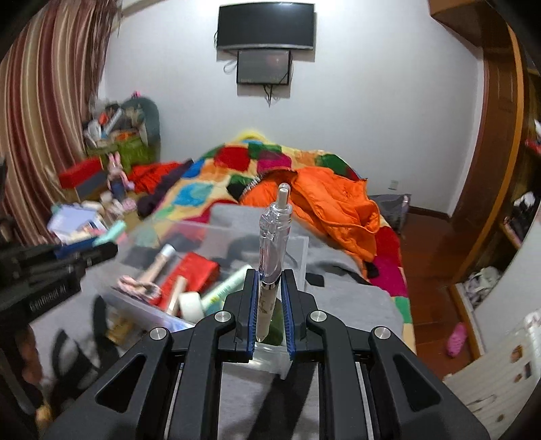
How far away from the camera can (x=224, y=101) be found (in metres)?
1.476

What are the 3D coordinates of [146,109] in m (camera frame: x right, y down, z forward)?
(-1.065, -1.021, 1.421)

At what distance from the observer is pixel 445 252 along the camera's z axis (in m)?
1.310

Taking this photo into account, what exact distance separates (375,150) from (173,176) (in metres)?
1.566

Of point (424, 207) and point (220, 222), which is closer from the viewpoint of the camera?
point (220, 222)

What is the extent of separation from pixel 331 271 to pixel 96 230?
34.73 inches

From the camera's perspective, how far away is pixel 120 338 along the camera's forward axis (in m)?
0.182

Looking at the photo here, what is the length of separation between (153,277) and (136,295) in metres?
0.050

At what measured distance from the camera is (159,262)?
11.84 inches

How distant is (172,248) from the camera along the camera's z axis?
32.9 cm

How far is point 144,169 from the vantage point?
44.95 inches

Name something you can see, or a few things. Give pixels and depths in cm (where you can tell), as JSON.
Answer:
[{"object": "clear pen", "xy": [274, 250]}, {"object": "red packet", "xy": [193, 274], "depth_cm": 27.6}]

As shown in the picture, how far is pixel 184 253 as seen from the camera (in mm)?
330

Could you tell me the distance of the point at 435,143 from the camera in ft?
4.419

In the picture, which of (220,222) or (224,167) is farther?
(224,167)

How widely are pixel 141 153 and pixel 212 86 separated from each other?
836 millimetres

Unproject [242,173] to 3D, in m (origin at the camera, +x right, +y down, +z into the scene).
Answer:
(-0.094, -0.204, 0.807)

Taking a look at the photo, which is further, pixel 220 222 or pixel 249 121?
pixel 249 121
